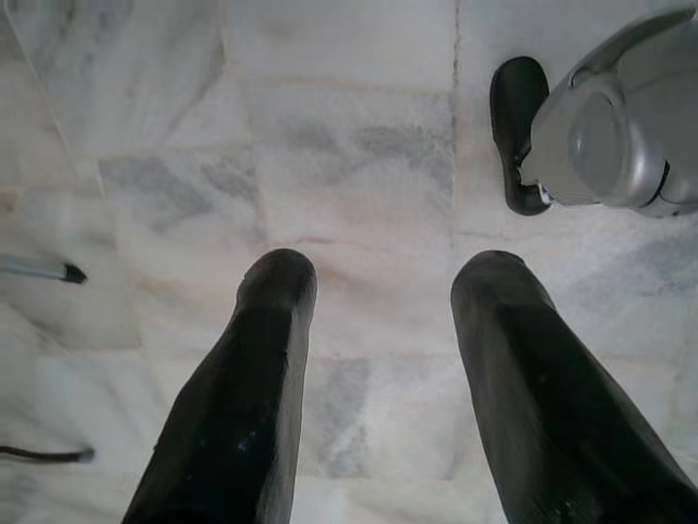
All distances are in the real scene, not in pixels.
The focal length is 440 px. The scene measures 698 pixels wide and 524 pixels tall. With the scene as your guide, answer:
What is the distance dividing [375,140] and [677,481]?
21.46 inches

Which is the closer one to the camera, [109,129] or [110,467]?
[109,129]

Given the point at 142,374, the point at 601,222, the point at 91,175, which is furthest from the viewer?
the point at 142,374

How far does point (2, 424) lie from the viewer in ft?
2.85

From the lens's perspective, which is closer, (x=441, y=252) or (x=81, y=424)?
(x=441, y=252)

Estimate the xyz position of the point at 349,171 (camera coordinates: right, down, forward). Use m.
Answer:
(0.003, -0.126, 0.590)

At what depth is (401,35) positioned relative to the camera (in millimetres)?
521

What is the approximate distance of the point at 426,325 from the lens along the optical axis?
0.64 m

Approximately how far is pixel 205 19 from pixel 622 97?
0.51 metres

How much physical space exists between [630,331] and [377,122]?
0.46 meters

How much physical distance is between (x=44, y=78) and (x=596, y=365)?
0.76 meters

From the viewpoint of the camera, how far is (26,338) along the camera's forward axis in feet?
2.63

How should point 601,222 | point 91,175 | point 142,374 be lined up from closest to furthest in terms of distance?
point 601,222 < point 91,175 < point 142,374

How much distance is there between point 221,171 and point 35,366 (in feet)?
1.87

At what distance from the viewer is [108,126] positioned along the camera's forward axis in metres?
0.61

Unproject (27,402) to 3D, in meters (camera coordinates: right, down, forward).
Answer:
(-0.631, 0.270, 0.847)

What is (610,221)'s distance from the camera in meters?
0.56

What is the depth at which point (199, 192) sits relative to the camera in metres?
0.63

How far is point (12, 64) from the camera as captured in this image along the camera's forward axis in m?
0.60

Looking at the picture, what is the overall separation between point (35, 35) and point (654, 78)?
72.3 centimetres

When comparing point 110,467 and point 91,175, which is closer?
point 91,175

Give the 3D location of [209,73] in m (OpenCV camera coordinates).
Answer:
(-0.181, -0.252, 0.568)

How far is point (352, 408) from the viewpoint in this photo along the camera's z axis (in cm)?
70.9
